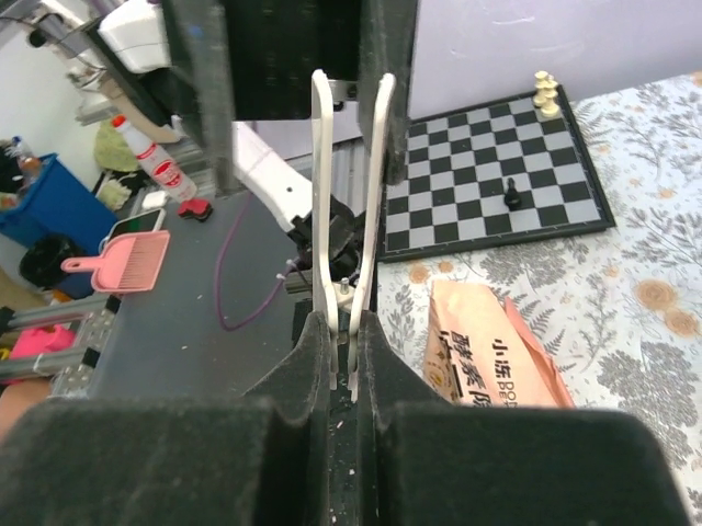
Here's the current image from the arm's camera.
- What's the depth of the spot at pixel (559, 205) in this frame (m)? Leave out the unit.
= 0.58
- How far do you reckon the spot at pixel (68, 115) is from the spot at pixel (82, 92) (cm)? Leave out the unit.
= 161
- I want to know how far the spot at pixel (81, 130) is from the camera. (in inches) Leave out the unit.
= 102
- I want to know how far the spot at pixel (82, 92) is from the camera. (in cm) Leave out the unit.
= 124
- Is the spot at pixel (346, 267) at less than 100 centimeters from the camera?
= yes
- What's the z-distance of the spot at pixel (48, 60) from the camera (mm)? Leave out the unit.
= 2459
